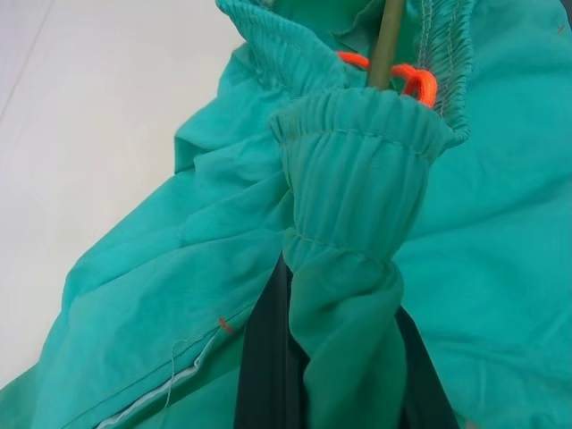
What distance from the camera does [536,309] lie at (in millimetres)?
115

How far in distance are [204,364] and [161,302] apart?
23 mm

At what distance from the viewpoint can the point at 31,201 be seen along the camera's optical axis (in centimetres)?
23.4

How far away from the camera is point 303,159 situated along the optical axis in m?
0.064

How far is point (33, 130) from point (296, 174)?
0.292 metres

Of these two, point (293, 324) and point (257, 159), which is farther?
point (257, 159)

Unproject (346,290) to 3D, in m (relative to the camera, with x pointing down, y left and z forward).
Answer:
(0.013, -0.010, 0.061)

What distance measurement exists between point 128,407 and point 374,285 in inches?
3.02

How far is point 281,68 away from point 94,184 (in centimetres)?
17.4

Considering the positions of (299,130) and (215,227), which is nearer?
(299,130)

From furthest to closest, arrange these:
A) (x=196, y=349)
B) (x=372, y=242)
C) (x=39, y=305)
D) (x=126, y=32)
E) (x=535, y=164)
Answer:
1. (x=126, y=32)
2. (x=39, y=305)
3. (x=535, y=164)
4. (x=196, y=349)
5. (x=372, y=242)

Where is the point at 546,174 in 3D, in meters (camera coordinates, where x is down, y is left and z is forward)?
(-0.016, -0.098, 0.130)

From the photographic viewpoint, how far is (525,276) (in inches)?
4.63

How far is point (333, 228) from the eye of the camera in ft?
0.202

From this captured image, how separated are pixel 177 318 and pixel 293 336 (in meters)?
0.053

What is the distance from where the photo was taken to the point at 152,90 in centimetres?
26.6

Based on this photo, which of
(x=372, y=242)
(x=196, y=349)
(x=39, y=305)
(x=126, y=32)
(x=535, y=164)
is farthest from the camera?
(x=126, y=32)

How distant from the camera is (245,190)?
4.71 inches

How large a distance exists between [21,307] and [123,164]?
0.339ft

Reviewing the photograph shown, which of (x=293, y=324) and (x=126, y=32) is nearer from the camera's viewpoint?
(x=293, y=324)

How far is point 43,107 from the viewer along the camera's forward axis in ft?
0.932

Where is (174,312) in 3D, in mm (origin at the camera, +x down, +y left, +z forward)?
(28, 33, 103)

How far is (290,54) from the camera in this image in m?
0.105
